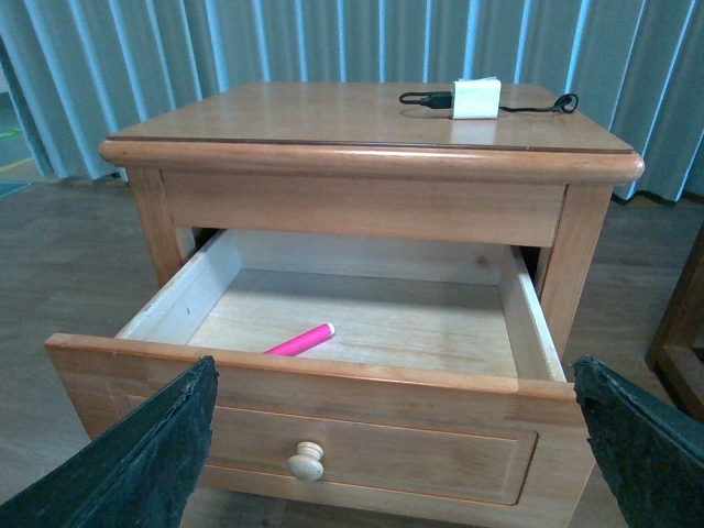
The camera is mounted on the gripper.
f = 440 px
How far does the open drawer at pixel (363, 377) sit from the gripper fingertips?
17.3 cm
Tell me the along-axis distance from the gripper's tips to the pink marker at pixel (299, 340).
27.3 cm
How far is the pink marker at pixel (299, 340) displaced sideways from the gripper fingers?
Left: 6.3 cm
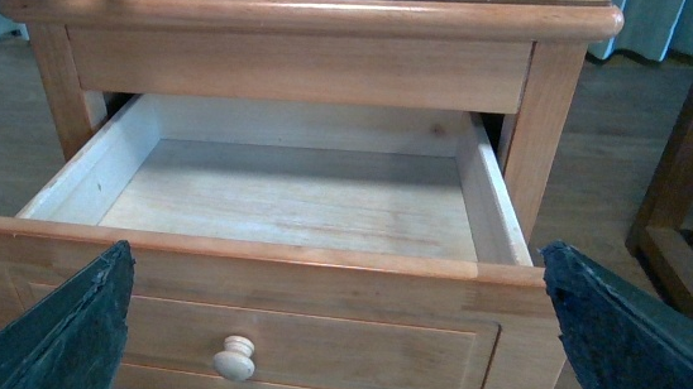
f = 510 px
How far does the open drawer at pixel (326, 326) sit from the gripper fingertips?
20.7 cm
